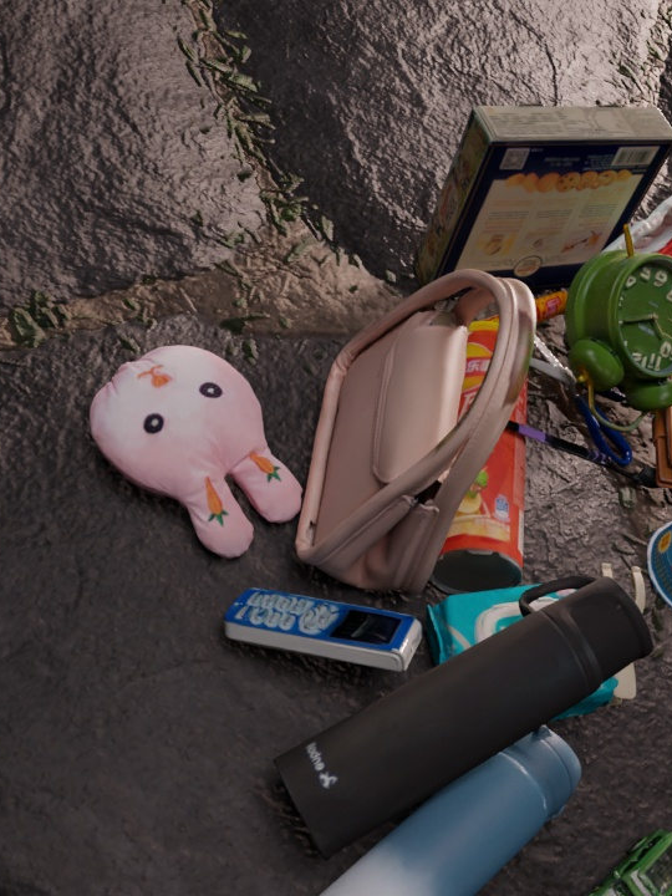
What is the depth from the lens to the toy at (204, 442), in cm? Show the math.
Opposite edges: (120, 367), (287, 522)
Physical size parallel to the image plane: about 16.1 cm
Size in the image = sqrt((287 - 120)^2 + (522 - 367)^2) = 228 px
Focal length: about 1140 px
Distance = focal length * physical size / size in the image = 1140 * 16.1 / 228 = 80.5 cm
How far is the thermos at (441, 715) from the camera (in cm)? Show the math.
Opposite edges: (298, 815), (630, 596)
Physical size parallel to the image plane: about 25.4 cm
Size in the image = sqrt((630 - 298)^2 + (815 - 596)^2) = 398 px
Distance = focal length * physical size / size in the image = 1140 * 25.4 / 398 = 72.8 cm
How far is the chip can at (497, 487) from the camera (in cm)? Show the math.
Opposite edges: (498, 317), (457, 592)
Physical size parallel to the image plane: about 21.4 cm
Size in the image = sqrt((498 - 457)^2 + (592 - 317)^2) = 278 px
Distance = focal length * physical size / size in the image = 1140 * 21.4 / 278 = 87.8 cm
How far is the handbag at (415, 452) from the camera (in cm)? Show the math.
Opposite edges: (481, 270), (329, 575)
Physical size parallel to the image plane: about 23.2 cm
Size in the image = sqrt((481 - 329)^2 + (575 - 270)^2) = 341 px
Distance = focal length * physical size / size in the image = 1140 * 23.2 / 341 = 77.6 cm
